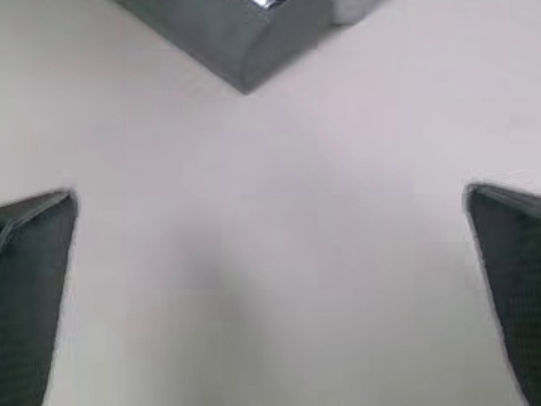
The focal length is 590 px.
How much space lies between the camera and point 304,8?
0.759 feet

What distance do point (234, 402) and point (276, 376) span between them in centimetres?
1.3

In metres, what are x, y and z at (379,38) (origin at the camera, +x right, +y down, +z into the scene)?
(0.048, -0.072, 0.259)

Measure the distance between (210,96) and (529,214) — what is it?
15.8 centimetres

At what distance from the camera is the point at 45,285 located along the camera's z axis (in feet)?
0.269

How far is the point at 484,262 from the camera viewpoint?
9.9cm

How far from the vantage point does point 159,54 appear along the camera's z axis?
0.779 feet

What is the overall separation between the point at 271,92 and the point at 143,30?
0.064 metres

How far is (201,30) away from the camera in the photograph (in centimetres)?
22.3

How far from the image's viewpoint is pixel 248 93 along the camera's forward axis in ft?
0.749

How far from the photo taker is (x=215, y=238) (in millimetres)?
179

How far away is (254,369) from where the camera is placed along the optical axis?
0.511ft

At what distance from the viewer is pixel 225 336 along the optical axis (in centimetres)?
15.9

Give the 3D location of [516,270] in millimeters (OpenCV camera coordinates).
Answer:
(35, 10, 89)

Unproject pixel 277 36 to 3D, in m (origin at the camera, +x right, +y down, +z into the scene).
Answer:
(0.003, -0.064, 0.225)
